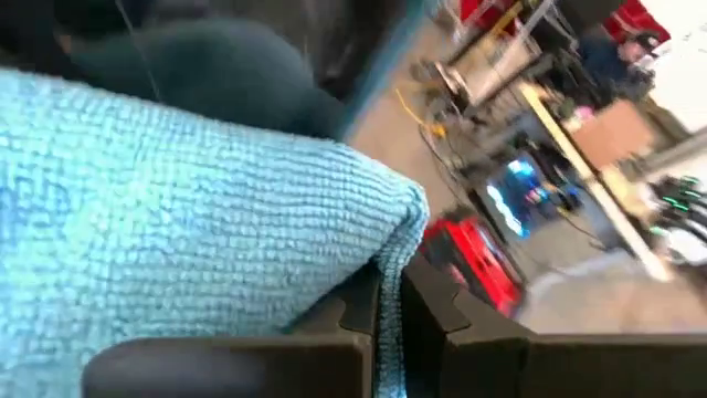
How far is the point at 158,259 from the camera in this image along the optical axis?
75 millimetres

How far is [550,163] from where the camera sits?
7.911 ft

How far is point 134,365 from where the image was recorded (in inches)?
1.36

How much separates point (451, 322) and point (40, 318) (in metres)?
0.077

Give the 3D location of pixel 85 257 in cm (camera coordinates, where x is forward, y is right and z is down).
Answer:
(7.1, -5.3, 1.1)

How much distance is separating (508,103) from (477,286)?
5.917ft

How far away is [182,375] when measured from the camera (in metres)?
0.035

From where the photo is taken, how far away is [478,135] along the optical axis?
2.979 metres

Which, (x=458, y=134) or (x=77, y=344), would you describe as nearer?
(x=77, y=344)

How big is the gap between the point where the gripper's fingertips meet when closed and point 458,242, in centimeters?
171.3

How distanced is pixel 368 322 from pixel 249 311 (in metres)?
0.032

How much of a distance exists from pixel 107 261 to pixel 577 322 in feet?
11.587

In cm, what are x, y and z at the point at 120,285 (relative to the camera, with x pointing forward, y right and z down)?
(7.2, -4.6, 1.7)

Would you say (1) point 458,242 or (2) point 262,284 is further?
(1) point 458,242

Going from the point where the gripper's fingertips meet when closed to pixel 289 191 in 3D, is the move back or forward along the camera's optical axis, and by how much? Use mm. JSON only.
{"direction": "back", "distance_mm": 23}

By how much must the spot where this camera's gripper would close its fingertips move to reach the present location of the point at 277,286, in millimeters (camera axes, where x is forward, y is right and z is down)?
(-28, -27, 1)

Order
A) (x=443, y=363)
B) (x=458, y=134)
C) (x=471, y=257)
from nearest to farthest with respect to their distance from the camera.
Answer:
1. (x=443, y=363)
2. (x=471, y=257)
3. (x=458, y=134)

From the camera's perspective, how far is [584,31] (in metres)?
2.450

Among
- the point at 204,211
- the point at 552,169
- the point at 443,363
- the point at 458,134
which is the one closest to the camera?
the point at 443,363

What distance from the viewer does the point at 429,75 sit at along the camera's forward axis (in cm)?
305.8

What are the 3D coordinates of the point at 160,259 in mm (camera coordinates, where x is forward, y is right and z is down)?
(75, -40, 12)

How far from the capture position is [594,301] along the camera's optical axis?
326.4 centimetres

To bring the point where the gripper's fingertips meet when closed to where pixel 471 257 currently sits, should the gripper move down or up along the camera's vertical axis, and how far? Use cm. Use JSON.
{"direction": "down", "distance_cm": 25.0}

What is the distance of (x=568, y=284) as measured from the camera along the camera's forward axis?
3.119 meters

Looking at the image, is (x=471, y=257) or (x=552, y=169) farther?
(x=552, y=169)

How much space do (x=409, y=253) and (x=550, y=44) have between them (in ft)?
10.138
